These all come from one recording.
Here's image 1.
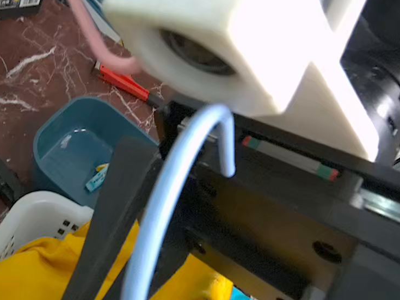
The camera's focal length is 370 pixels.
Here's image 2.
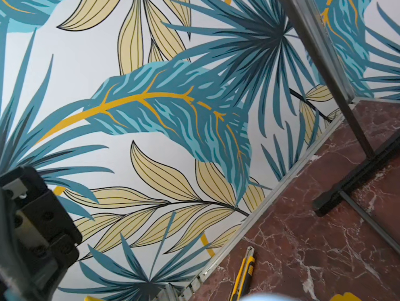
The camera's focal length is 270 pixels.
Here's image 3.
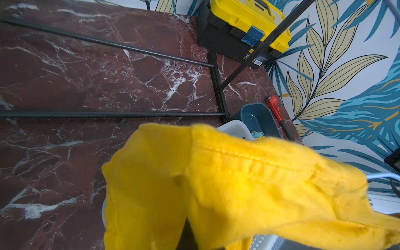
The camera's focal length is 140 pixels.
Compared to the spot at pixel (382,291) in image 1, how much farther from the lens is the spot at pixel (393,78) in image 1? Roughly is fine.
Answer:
roughly 59 mm
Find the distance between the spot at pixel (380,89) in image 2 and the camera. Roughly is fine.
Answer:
roughly 672 mm
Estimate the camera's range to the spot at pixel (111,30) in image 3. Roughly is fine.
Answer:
roughly 403 mm
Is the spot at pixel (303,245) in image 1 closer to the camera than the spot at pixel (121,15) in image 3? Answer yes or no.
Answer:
yes
